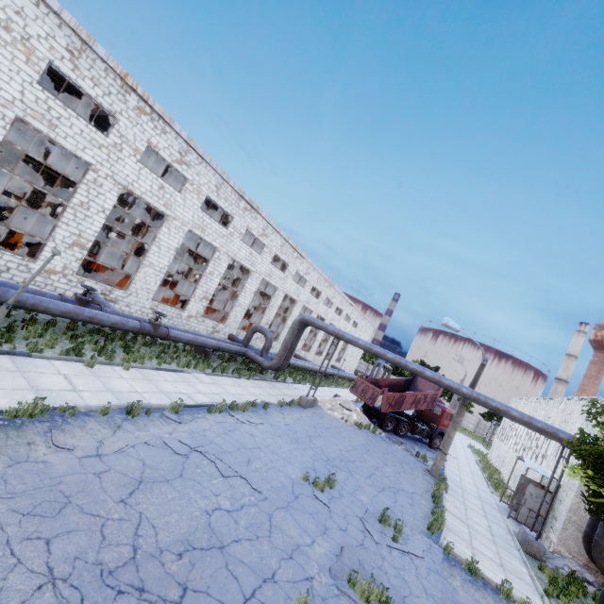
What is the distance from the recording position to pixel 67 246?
1450cm

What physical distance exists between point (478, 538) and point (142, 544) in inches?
510

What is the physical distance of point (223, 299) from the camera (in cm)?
5019

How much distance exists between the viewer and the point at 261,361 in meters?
20.8

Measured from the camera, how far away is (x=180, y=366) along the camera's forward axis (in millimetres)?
14938

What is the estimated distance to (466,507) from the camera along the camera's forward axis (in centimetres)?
1494

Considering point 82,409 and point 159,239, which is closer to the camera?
point 82,409

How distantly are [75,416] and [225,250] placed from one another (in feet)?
54.3

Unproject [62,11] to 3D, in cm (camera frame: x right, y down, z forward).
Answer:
(-913, -1108, 1153)

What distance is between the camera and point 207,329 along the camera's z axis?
23.9 meters

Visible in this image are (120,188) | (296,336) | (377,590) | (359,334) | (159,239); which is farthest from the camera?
(359,334)

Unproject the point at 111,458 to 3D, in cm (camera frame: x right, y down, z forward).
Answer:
(-417, 343, 662)

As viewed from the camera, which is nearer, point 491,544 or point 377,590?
point 377,590

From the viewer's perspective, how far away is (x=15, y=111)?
1162 cm

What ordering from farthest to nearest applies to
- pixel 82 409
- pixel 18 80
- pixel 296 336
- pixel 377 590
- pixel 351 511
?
1. pixel 296 336
2. pixel 18 80
3. pixel 351 511
4. pixel 82 409
5. pixel 377 590

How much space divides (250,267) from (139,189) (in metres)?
10.7

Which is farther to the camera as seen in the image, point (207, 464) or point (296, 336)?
point (296, 336)

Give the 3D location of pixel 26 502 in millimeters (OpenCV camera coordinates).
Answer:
(-4355, 3175, 4781)

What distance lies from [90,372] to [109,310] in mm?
4670

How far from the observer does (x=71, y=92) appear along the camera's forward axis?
770 inches

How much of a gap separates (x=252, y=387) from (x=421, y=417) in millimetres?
17327

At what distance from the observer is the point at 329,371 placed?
1457 inches

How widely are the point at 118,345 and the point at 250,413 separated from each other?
21.9ft
